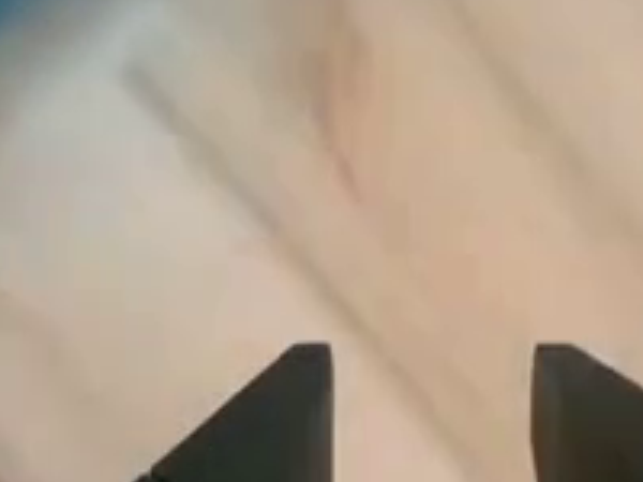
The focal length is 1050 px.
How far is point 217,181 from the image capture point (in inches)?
9.32

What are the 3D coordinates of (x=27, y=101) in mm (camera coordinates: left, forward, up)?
(64, 227, 30)

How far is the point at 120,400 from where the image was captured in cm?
22.7

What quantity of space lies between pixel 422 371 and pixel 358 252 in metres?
0.032

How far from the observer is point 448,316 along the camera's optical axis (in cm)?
25.1

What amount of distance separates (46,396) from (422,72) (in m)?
0.115

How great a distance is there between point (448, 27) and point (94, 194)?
0.095m

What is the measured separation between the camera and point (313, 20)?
24.6 centimetres

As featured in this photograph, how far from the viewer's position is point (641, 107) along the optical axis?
272mm

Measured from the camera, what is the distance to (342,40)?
24.8 centimetres

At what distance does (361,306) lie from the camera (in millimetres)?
245

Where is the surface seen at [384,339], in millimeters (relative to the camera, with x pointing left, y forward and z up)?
(-15, 246, -23)

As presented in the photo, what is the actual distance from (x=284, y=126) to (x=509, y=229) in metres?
0.062

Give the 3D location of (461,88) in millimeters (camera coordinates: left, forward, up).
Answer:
(-34, 256, 38)

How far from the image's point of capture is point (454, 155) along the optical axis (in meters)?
0.254

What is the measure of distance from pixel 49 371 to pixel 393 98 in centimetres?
10.1

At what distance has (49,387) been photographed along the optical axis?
223 mm
